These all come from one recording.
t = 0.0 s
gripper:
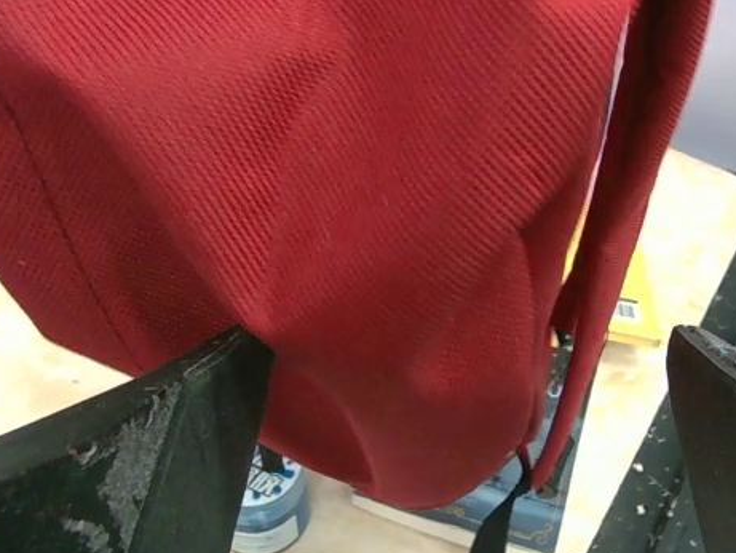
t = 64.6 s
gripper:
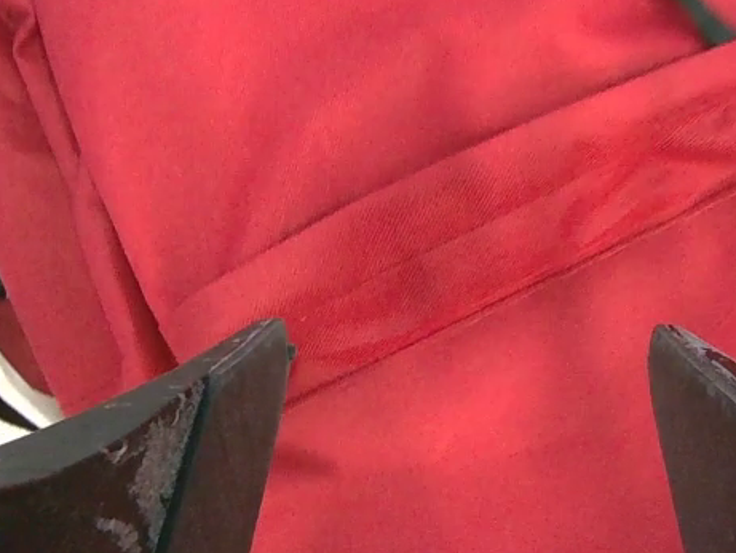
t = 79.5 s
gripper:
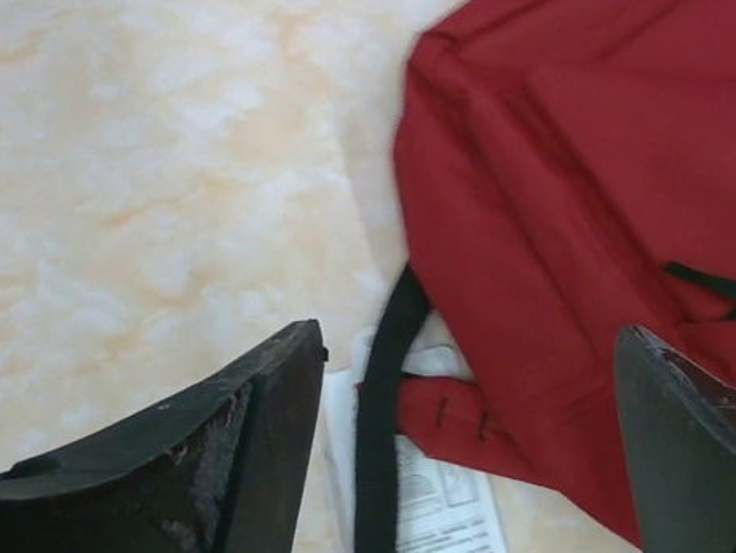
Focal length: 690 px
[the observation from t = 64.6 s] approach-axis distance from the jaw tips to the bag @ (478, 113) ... 91 mm
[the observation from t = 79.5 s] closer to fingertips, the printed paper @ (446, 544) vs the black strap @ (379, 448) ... The black strap
